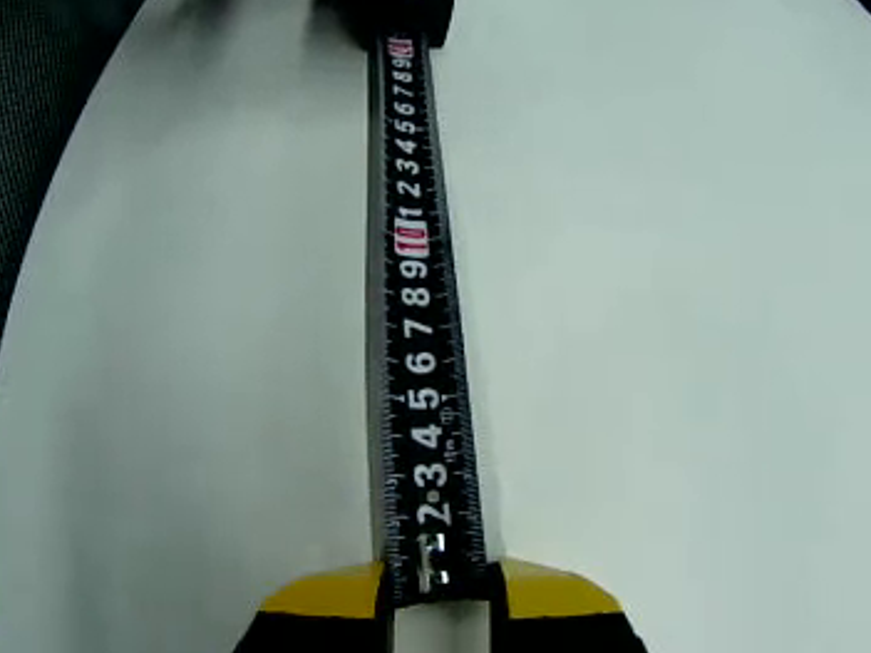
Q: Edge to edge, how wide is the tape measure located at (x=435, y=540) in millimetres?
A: 23
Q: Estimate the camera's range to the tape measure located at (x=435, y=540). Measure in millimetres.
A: 117
